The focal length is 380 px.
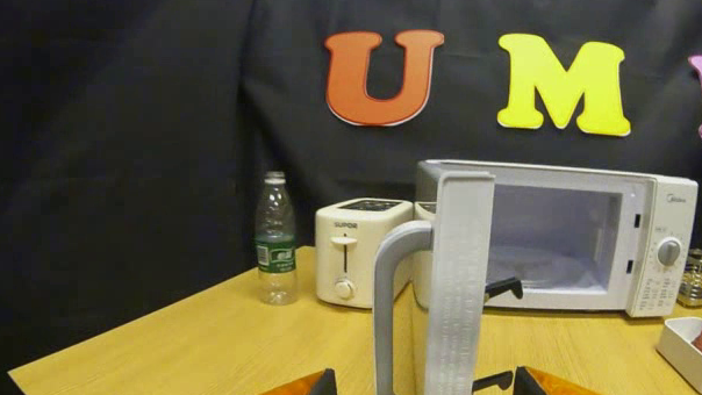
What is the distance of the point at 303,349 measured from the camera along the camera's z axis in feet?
1.30

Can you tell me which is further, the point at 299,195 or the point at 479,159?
the point at 299,195

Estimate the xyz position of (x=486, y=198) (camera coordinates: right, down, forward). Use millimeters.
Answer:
(62, 0, 164)

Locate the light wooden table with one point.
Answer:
(186, 356)

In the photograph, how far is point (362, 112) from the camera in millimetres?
871

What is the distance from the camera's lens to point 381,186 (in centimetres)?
86.4

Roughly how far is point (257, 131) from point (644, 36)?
41.13 inches

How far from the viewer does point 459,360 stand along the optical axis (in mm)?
177

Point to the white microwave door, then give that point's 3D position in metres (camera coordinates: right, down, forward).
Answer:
(458, 310), at (0.052, 0.065, 0.173)

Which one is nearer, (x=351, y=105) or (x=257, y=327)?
(x=257, y=327)

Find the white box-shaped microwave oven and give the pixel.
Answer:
[579,235]

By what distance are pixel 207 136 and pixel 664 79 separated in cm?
114.3

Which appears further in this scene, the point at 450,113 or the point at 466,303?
the point at 450,113

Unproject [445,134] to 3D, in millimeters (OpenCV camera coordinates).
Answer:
(212, -166, 819)

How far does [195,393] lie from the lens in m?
0.29

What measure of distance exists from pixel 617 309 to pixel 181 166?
3.067 ft

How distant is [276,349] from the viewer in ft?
1.29

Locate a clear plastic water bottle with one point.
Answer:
[274, 238]

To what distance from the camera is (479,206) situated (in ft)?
0.54

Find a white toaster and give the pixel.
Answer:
[351,249]

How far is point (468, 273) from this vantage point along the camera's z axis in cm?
17.0

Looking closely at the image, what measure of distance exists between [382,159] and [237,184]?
39.2 cm
